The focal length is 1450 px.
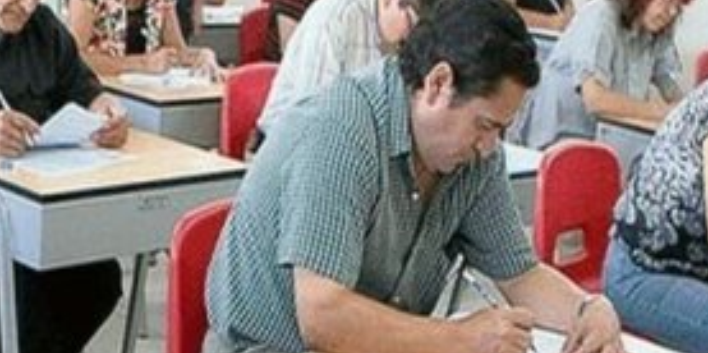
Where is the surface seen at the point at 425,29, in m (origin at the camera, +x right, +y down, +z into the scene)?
(0.11, -0.23, 2.27)

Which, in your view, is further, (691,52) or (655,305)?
(691,52)

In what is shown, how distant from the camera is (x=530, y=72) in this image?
223 cm

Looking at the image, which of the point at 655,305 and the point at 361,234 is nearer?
the point at 361,234

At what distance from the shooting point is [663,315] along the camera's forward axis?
3.07 meters

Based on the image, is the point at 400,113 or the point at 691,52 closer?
the point at 400,113

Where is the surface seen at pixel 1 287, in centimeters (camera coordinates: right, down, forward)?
(-70, 22, 284)

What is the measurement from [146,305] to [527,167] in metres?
1.43

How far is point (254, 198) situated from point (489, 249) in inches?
18.0

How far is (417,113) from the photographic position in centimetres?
227

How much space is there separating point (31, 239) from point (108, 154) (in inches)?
18.1

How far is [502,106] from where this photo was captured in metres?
2.22

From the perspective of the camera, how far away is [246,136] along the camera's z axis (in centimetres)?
414

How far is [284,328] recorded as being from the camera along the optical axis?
7.45 feet

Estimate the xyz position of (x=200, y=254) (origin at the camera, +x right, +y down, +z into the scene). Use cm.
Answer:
(-26, 13, 240)

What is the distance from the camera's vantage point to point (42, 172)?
2977 mm

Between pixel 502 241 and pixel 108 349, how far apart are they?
1934 millimetres

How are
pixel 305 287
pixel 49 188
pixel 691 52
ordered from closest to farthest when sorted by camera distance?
pixel 305 287 → pixel 49 188 → pixel 691 52

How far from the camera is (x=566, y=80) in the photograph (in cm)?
475

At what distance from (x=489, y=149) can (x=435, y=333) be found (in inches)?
14.4

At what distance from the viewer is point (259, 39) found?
6122 millimetres

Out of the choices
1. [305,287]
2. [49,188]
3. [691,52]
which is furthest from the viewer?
[691,52]

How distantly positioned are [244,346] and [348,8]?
1.84 m
